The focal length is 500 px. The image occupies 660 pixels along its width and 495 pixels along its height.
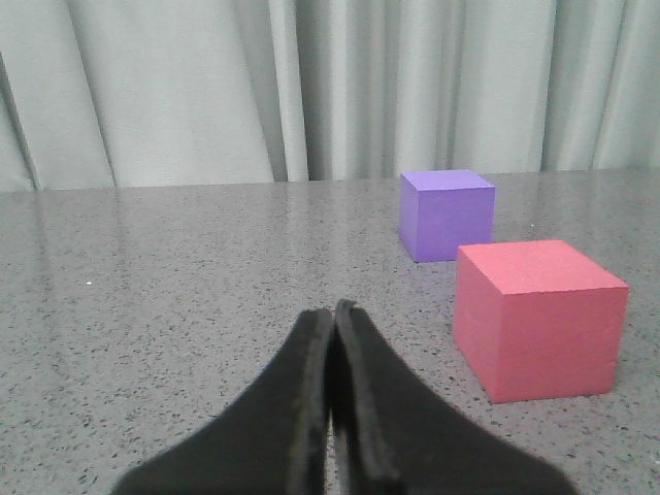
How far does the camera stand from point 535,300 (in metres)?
0.228

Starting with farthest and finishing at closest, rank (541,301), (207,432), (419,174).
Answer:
(419,174) → (541,301) → (207,432)

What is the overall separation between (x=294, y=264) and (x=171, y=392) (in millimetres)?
164

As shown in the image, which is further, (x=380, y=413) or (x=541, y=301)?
(x=541, y=301)

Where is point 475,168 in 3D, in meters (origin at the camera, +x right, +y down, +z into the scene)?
(0.195, -0.075, 0.681)

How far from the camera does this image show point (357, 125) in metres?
0.657

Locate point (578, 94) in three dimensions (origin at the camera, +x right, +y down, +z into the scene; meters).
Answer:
(0.313, -0.165, 0.646)

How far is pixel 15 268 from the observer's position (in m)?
0.411

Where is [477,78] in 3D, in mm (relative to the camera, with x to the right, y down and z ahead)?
(187, -185, 646)

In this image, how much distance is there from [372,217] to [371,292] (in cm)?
16.7

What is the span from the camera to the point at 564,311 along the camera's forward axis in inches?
9.11

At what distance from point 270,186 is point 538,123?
352 mm

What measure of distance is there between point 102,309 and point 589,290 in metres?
0.294

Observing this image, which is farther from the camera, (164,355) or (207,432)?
(164,355)

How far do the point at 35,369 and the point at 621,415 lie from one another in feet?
0.983

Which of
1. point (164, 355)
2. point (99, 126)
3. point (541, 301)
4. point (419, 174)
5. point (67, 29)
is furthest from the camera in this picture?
point (99, 126)

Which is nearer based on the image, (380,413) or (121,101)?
(380,413)

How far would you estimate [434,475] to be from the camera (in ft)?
0.188

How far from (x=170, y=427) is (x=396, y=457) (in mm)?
203

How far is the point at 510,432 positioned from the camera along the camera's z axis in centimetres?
22.7

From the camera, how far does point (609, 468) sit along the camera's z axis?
0.206m

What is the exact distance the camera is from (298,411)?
0.072m

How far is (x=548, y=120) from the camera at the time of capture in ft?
2.197
